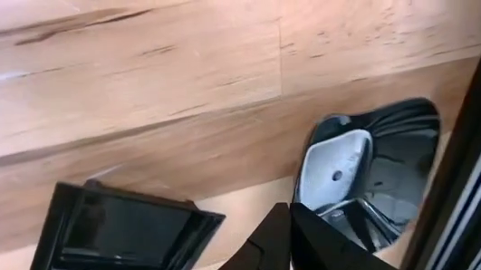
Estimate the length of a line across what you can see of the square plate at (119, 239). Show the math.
True size: about 6.5 cm
Edges: (41, 234), (191, 268)
Size in pixels = sqrt((191 - 41)^2 + (268 - 234)^2) = 154 px
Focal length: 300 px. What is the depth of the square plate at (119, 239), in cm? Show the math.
Depth = focal length * true size / size in pixels = 300 * 6.5 / 154 = 12.7 cm
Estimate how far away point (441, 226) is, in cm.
20.2
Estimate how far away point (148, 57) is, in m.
0.097
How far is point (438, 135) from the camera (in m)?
0.162
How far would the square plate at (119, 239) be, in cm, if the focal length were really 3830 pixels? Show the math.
Depth = focal length * true size / size in pixels = 3830 * 6.5 / 154 = 161.7 cm
